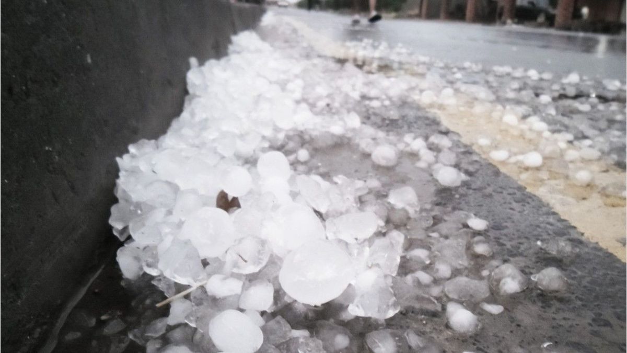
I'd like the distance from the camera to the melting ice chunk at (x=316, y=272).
approximately 17.0 centimetres
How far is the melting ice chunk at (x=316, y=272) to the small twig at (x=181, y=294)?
approximately 4.8 centimetres
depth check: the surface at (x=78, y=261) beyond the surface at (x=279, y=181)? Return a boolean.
false
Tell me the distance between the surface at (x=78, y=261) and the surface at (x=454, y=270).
approximately 13.7 centimetres
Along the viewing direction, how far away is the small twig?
approximately 17.8 centimetres
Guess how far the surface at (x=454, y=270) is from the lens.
approximately 19.6 centimetres
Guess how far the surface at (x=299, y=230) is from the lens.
approximately 19.2 centimetres
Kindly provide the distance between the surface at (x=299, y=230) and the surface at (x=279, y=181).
approximately 4.8 centimetres
